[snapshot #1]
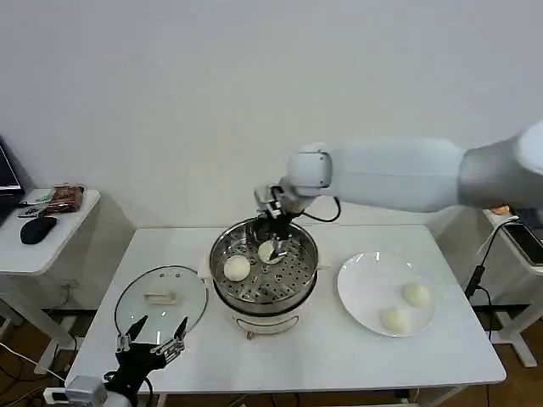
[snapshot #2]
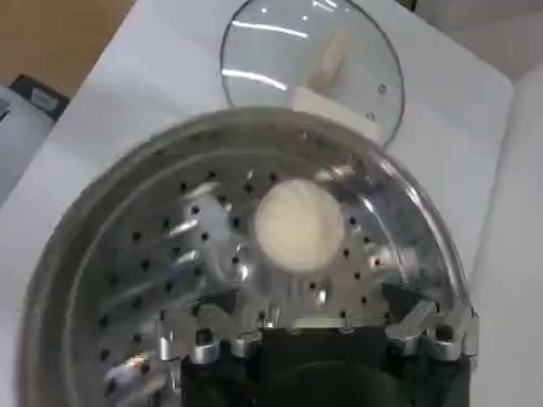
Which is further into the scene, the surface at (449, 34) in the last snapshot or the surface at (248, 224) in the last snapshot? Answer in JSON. {"result": "surface at (449, 34) in the last snapshot"}
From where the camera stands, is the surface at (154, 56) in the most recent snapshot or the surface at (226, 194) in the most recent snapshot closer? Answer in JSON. {"result": "surface at (226, 194) in the most recent snapshot"}
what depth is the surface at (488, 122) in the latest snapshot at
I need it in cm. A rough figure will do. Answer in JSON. {"result_cm": 59}
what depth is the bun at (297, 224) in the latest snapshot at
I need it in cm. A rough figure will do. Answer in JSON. {"result_cm": 27}
